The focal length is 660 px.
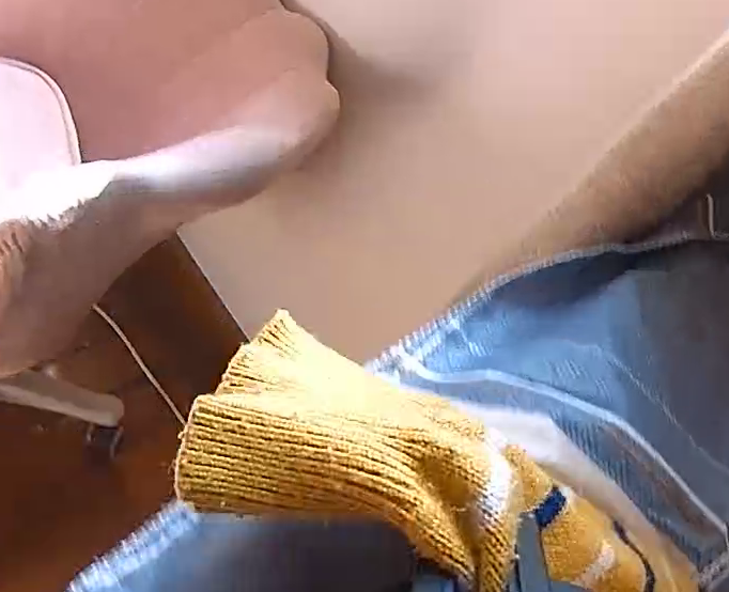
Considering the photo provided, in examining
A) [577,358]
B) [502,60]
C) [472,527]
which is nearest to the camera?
[472,527]

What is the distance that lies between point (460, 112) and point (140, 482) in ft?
2.778

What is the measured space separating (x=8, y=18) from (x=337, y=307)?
1.734 ft

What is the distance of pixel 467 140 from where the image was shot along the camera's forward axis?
554 mm

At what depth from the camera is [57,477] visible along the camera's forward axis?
40.19 inches

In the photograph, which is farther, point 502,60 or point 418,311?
point 418,311

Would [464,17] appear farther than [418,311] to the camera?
No

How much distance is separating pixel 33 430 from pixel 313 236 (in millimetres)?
670

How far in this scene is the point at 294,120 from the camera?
55.8 centimetres

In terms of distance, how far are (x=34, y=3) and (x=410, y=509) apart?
72.6cm

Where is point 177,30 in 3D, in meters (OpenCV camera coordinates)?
(-0.206, -0.282, 0.641)

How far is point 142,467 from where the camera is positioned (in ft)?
3.558

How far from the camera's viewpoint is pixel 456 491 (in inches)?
4.19

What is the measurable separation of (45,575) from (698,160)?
1.079 m

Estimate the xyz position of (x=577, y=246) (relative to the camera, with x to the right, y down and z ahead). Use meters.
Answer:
(0.098, -0.024, 0.292)

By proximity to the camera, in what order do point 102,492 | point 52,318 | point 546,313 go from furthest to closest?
point 102,492, point 52,318, point 546,313

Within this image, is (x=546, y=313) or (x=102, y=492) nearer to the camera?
(x=546, y=313)

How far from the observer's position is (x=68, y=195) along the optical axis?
37.7cm

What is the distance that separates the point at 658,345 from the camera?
0.805 ft

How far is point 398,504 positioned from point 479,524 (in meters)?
0.014

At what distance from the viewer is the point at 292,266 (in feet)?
2.752

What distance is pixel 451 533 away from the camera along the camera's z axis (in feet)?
0.331

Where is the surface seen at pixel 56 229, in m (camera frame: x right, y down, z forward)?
(-0.192, -0.044, 0.374)
